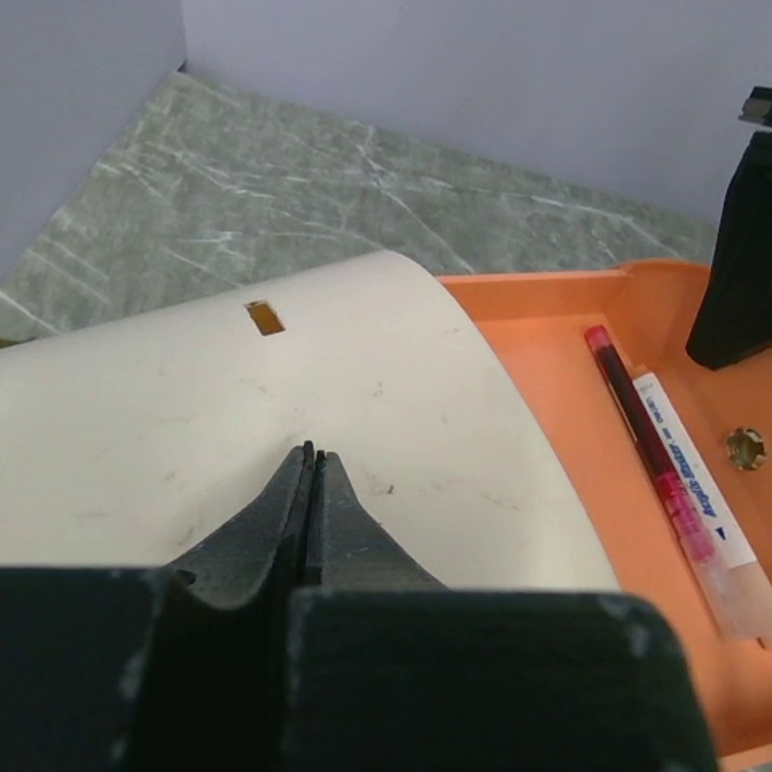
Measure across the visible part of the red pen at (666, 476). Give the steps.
Physical size ≈ 14.1 cm
Edge pixels: (597, 325), (740, 637)
Size in pixels = √((740 - 597)² + (637 - 325)²) = 343 px
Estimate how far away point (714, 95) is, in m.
0.560
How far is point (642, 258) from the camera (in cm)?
58.6
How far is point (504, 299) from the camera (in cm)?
28.3
